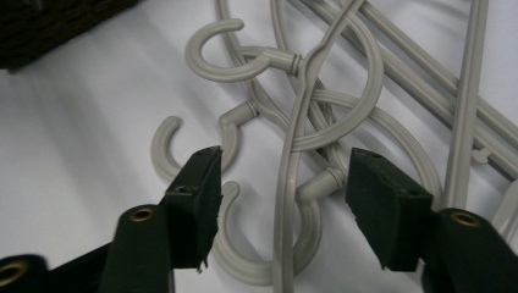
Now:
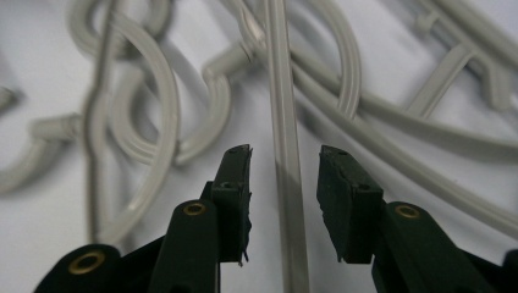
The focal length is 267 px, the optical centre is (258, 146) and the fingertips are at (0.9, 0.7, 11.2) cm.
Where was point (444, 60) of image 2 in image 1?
[509, 189]
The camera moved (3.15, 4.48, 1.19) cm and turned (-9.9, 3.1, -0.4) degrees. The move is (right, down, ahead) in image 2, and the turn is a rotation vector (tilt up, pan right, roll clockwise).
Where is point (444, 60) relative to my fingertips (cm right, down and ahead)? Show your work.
Same point in image 1: (509, 189)
Lens distortion: small
With the camera's turn undone = (509, 189) rotated by (9.9, -3.1, 0.4) degrees = (480, 143)
Shift in y = 143 - 60 = 83 px
Pixels from centre = 143 - 146 = -3 px
Depth = (focal length * move down - pixels from centre * move ahead) / shift = (267 * 4.48 - (-3) * 1.19) / 83 = (1196.16 - (-3.57)) / 83 = 1199.73 / 83 = 14.5 cm
Right of the camera = (x - centre x) * depth / focal length = (444 - 258) * 14.5 / 267 = 10.1 cm
Down from the camera = (y - centre y) * depth / focal length = (60 - 146) * 14.5 / 267 = -4.7 cm
From the fingertips = (right, down, depth) - fingertips = (10.1, -4.7, 14.5) - (0.9, 0.7, 11.2) = (9.2, -5.4, 3.3) cm
Is that point where the fingertips would close? no
